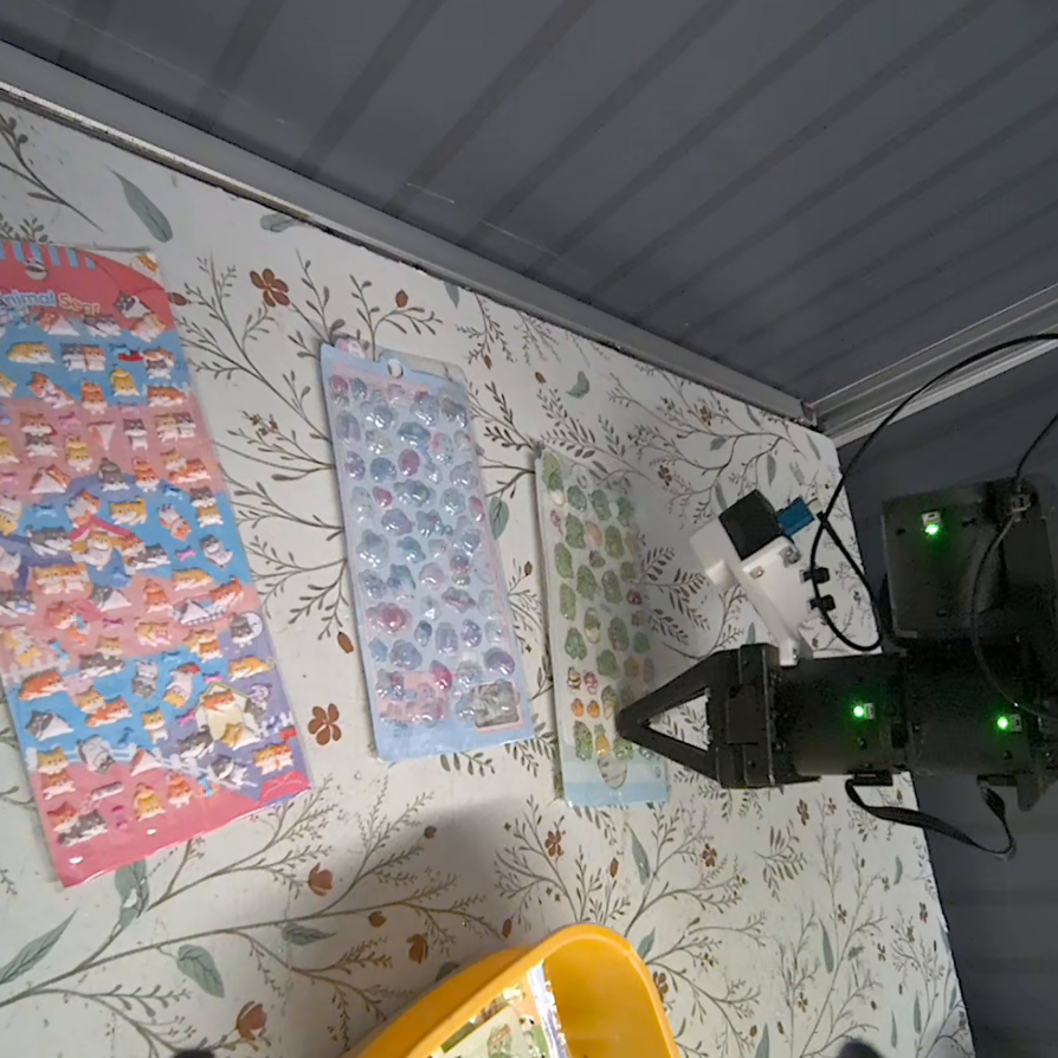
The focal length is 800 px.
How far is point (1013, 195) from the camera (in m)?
0.55
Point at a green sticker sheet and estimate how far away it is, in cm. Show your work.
Pixel: (594, 555)
Edge pixels: (584, 466), (616, 803)
Size in the image = sqrt((616 - 584)**2 + (803 - 466)**2) = 339 px
Actual size ~ 19.6 cm
Distance = focal length * actual size / size in the image = 800 * 19.6 / 339 = 46.3 cm
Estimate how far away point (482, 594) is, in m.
0.42
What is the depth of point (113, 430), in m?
0.31
